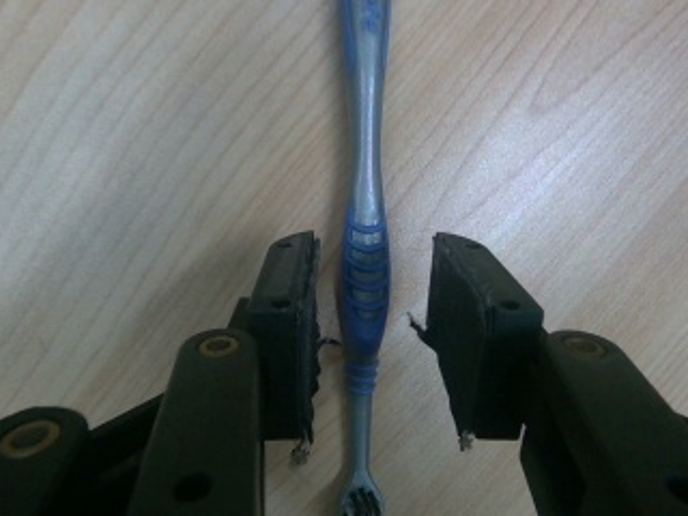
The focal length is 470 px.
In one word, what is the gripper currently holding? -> Nothing
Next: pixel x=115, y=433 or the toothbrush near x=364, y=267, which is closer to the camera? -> pixel x=115, y=433
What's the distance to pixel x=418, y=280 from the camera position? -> ~0.130m
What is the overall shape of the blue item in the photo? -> It is long and slender.
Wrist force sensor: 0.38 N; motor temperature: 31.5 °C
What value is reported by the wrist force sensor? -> The wrist force sensor reports 0.38 N.
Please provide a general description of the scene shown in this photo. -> A blue toothbrush lies on a light surface with a wood-grain pattern. The two dark jaws of a gripper are open on either side of its handle, and their inner edges appear worn.
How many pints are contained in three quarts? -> Six pints
